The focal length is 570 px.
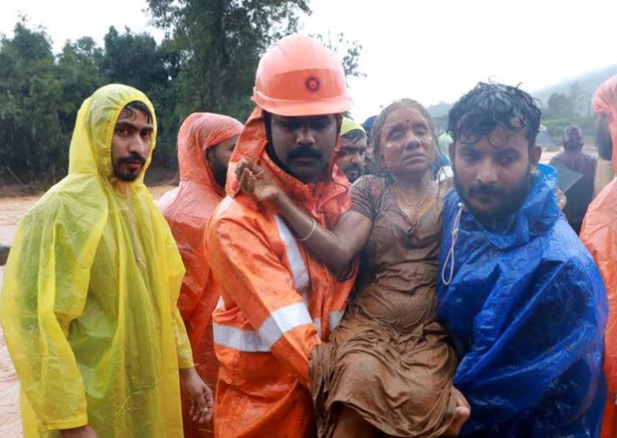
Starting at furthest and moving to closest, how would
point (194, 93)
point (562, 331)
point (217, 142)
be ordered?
1. point (194, 93)
2. point (217, 142)
3. point (562, 331)

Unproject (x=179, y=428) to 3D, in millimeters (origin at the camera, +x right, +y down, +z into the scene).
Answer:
(-590, 953, 2617)

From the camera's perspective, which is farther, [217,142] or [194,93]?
[194,93]

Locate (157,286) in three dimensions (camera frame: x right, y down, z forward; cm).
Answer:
(-68, 30, 258)

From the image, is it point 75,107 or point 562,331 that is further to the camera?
point 75,107

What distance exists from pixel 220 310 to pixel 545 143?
27433 millimetres

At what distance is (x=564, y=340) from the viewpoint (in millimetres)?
1689

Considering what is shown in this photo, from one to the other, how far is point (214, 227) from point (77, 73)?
80.6 ft

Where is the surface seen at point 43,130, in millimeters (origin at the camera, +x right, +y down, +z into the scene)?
(-10280, -3445, 22234)

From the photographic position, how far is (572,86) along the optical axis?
59438 millimetres

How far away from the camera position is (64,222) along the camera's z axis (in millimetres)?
2215

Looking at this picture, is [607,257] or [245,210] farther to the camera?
[607,257]

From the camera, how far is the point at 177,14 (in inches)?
850

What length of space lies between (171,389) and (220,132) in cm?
157

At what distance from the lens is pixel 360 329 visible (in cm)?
186

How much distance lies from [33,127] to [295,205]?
75.2 feet

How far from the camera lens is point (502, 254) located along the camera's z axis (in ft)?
5.92

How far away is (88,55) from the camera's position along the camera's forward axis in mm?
27562

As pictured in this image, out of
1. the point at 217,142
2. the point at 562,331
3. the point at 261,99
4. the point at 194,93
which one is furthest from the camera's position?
the point at 194,93

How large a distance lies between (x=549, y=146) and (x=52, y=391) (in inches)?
1151

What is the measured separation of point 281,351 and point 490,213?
0.82m

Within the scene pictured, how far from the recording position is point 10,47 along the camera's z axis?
2477cm

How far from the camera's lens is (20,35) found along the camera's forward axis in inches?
1033
